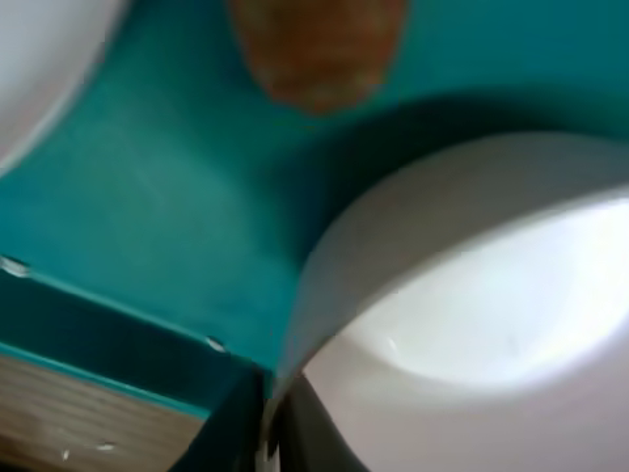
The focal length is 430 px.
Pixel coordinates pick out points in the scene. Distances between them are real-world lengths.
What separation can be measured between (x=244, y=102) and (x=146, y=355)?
0.262 ft

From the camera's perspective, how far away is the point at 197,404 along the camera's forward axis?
12.5 centimetres

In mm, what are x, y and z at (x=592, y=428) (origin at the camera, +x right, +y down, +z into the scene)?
(80, 56, 132)

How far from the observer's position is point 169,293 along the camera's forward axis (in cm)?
11.9

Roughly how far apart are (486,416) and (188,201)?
4.44 inches

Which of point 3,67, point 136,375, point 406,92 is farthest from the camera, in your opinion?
point 136,375

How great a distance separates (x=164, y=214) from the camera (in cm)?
10.5

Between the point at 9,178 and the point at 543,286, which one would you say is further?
the point at 543,286

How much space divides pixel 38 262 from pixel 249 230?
0.059 m

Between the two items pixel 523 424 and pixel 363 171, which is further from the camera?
pixel 523 424

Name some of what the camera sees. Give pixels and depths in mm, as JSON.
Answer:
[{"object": "carrot", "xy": [320, 47], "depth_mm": 63}, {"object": "white bowl", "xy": [509, 289], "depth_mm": 125}]

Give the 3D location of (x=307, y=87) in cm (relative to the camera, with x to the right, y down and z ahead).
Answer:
(-0.1, -2.3, 6.7)

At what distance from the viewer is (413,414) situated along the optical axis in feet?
0.447

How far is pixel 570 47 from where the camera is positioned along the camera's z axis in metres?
0.091

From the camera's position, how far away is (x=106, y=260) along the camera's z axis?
11.1cm

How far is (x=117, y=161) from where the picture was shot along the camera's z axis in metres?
0.096

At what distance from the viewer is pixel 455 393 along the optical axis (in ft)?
0.462

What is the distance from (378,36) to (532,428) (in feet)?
0.419
